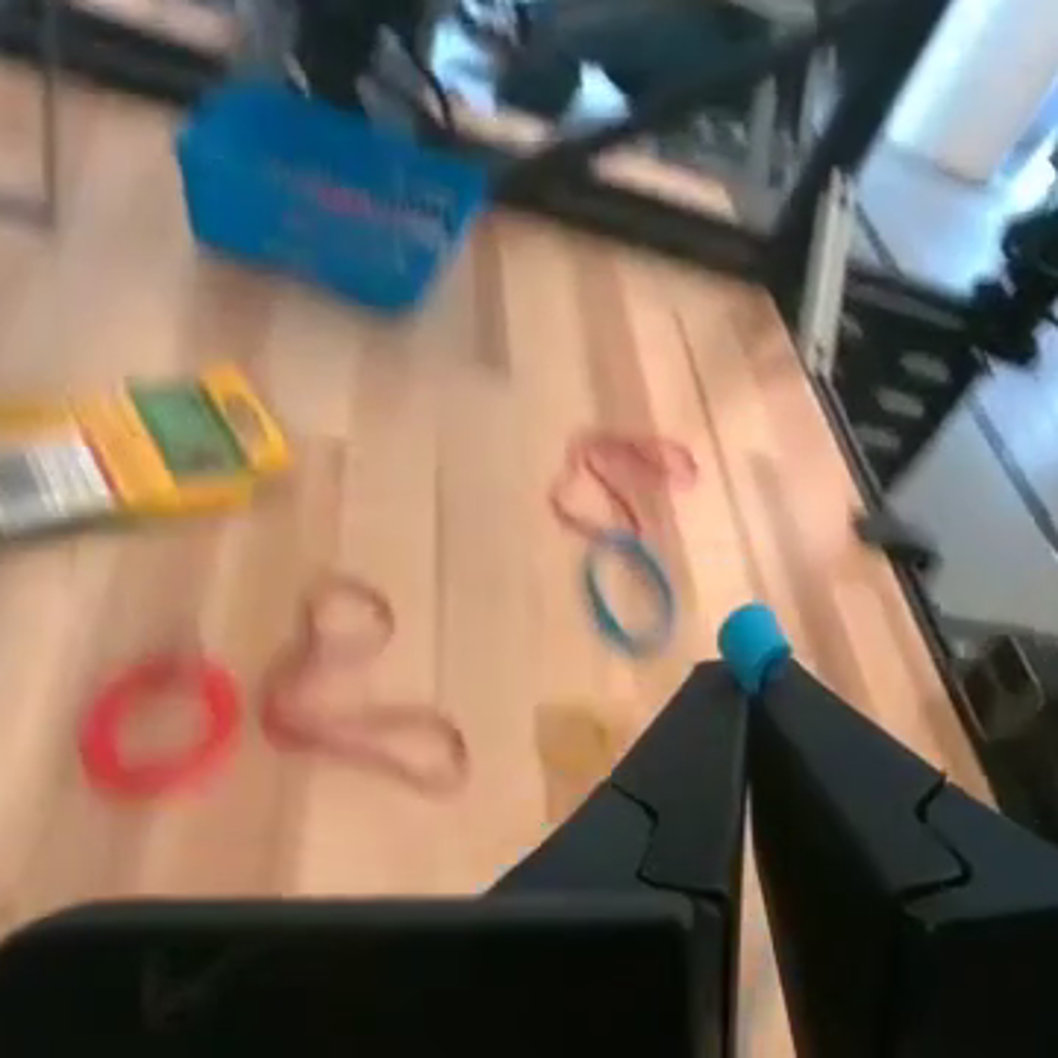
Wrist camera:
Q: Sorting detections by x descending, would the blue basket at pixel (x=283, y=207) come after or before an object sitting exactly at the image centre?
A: After
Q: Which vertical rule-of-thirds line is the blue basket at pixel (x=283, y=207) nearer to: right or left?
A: Left
